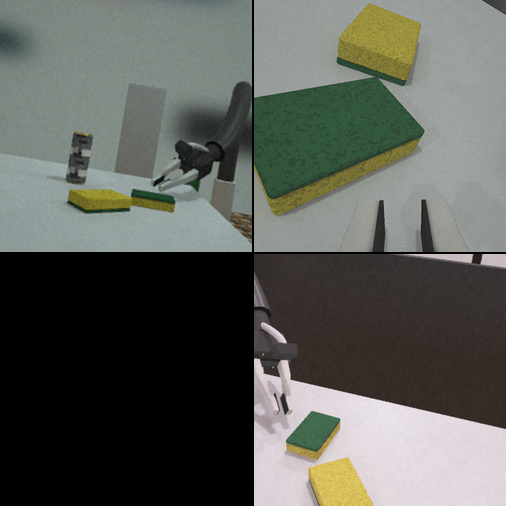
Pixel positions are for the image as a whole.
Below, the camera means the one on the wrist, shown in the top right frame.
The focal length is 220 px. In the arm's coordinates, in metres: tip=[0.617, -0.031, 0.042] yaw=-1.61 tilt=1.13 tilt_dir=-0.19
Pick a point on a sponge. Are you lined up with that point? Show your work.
Sponge: pixel (322, 137)
Spot straight below the gripper: (383, 242)
Offset right in the picture ≈ -0.042 m
Offset up in the picture ≈ 0.043 m
Picture right, in the arm's axes = (cos(yaw), sin(yaw)) = (cos(-1.61), sin(-1.61)) = (-0.039, -0.999)
Picture up, in the arm's axes = (-sin(yaw), cos(yaw)) = (0.999, -0.039)
Move = offset right · picture right + offset up · picture up = -0.042 · (-0.039, -0.999) + 0.043 · (0.999, -0.039) = (0.045, 0.040) m
New position = tip + move = (0.617, -0.031) + (0.045, 0.040) = (0.662, 0.009) m
Distance to move = √(0.045² + 0.040²) = 0.060 m
Lined up (within 0.02 m)? 0.060 ≥ 0.02, so no
